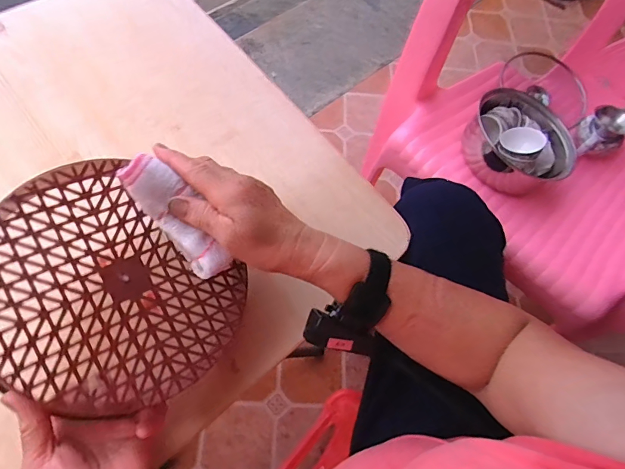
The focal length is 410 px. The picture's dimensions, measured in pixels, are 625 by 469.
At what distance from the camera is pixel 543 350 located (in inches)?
12.71

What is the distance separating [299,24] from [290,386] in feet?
3.367

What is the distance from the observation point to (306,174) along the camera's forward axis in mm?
505

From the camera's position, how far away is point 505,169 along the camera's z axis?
0.583 meters

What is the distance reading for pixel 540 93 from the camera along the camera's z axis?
699 millimetres

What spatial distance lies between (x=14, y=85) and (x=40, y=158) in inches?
4.41

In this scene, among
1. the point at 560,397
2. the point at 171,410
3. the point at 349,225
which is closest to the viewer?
the point at 560,397

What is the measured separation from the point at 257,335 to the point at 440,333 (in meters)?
0.195

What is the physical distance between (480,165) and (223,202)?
44.1cm

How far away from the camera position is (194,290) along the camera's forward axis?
1.172 feet

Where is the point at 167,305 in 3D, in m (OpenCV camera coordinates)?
(-0.121, 0.060, 0.345)

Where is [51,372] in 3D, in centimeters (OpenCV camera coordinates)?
(-18.7, 9.9, 29.8)

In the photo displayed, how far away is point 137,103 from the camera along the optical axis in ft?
1.684

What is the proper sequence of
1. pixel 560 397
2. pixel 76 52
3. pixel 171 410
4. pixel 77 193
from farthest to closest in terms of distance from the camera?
pixel 76 52, pixel 171 410, pixel 77 193, pixel 560 397

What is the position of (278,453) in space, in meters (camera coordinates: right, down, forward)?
(-0.068, 0.440, 0.819)

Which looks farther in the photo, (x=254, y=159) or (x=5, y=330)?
(x=254, y=159)

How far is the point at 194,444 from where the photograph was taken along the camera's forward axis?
2.633ft

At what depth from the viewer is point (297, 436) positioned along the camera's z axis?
832 mm

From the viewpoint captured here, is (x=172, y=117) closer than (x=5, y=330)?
No

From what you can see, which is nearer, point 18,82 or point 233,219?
point 233,219

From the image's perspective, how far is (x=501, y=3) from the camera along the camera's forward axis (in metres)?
1.325

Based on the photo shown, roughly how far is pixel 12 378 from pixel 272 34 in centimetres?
115.4

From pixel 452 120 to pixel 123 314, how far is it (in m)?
0.559
